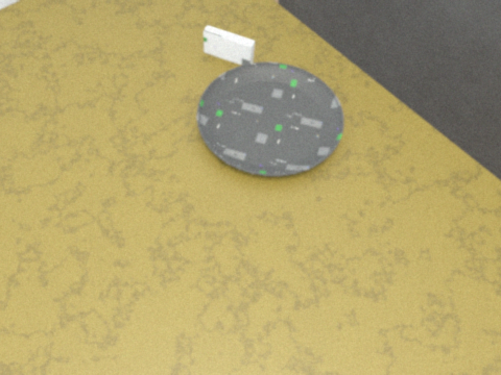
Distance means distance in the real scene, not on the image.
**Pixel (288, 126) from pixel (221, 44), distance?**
Roughly 0.183 m

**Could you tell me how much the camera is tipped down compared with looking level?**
Roughly 56 degrees

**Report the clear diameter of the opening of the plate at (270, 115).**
Roughly 0.221 m

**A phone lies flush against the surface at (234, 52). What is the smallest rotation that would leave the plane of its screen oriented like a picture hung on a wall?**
Roughly 0 degrees

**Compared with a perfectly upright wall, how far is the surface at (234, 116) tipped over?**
Roughly 90 degrees

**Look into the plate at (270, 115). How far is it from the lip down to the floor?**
Roughly 0.016 m

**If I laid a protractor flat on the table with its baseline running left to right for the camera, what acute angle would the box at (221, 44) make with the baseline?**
Roughly 23 degrees

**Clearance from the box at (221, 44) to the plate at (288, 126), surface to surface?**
Roughly 0.008 m

